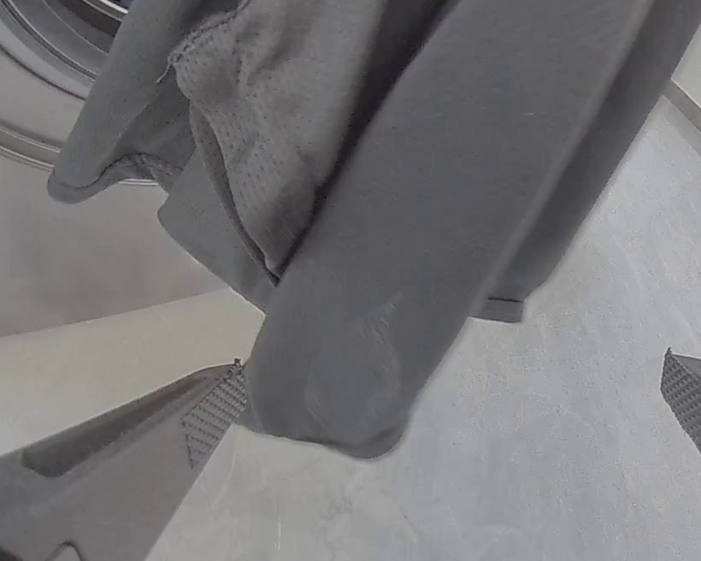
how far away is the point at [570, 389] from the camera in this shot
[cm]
Roughly 67.3cm

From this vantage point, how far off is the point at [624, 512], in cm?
Roughly 58.2cm

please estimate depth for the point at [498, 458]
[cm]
Roughly 57.7cm

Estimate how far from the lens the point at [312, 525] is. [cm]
Roughly 47.3cm

